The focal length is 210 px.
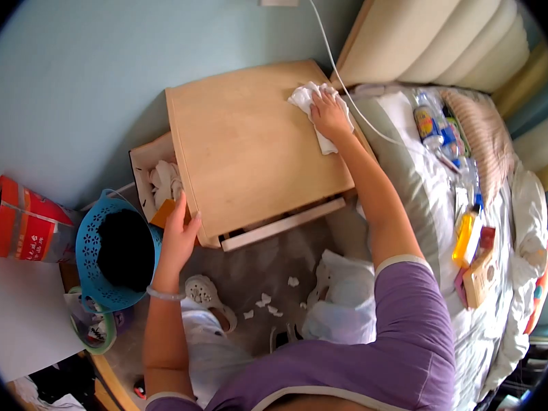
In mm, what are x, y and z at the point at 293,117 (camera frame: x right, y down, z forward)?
(45, -195, 438)

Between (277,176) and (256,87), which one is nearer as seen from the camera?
(277,176)

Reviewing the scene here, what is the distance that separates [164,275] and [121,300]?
47.2 centimetres

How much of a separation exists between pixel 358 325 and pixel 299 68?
63.9cm

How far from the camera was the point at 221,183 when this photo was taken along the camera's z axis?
0.386 m

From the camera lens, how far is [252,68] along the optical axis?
0.457 metres

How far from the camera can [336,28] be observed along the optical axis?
15.24 inches

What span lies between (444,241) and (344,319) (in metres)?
0.307

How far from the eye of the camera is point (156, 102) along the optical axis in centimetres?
45.0

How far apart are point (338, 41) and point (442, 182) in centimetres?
45.5

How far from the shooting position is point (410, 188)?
404mm

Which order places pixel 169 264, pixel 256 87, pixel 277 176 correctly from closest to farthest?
pixel 169 264 → pixel 277 176 → pixel 256 87

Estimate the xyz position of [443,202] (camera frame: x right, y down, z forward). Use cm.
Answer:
(42.5, -0.7, 39.9)

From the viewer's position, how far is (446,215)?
39.4 cm

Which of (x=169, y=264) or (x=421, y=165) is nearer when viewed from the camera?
(x=169, y=264)

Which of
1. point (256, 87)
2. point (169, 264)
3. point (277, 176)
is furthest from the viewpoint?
point (256, 87)

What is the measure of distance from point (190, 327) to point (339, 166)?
18.14 inches

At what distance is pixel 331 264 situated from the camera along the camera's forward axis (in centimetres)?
53.1

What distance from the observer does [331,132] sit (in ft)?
1.342

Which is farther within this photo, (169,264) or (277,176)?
(277,176)

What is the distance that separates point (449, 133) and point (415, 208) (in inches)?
11.02

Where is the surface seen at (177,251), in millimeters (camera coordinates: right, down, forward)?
(-150, 72, 298)

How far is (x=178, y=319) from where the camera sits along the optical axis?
11.08 inches
